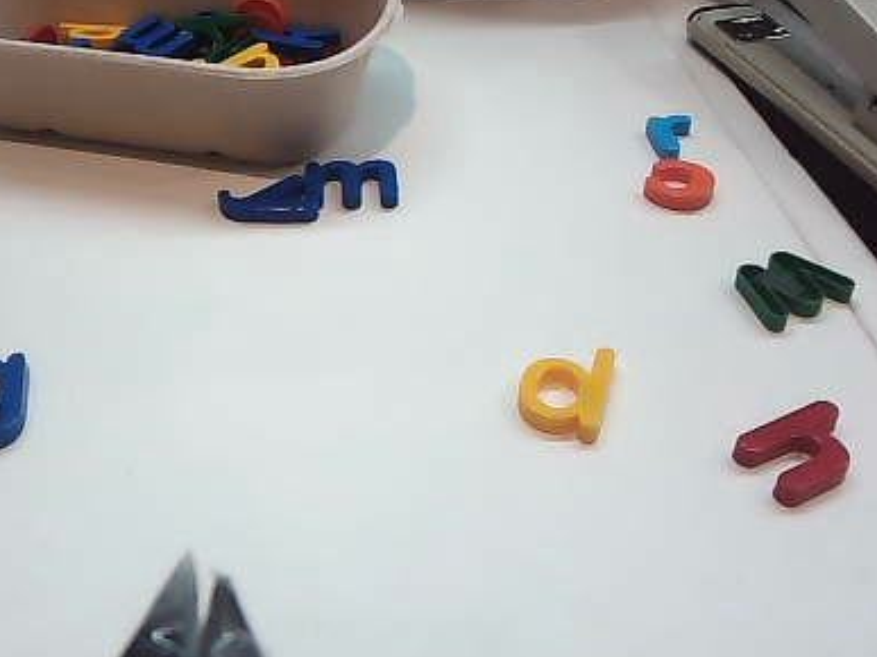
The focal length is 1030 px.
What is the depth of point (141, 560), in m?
0.25
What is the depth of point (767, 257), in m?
0.33
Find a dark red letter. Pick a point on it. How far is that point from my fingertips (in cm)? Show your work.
Where the fingertips would meet: at (200, 601), depth ~ 9.6 cm
Dark red letter: at (794, 440), depth ~ 26.5 cm
Forward = object depth - fingertip depth = 26.5 - 9.6 = 16.9 cm
Right of the fingertips ~ 13.6 cm
Down from the fingertips ~ 2.4 cm
Total distance = sqrt(forward**2 + right**2 + down**2) = sqrt(16.9**2 + 13.6**2 + 2.4**2) = 21.8 cm
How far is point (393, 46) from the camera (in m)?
0.46
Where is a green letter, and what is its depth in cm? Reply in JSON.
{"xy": [794, 288], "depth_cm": 31.1}
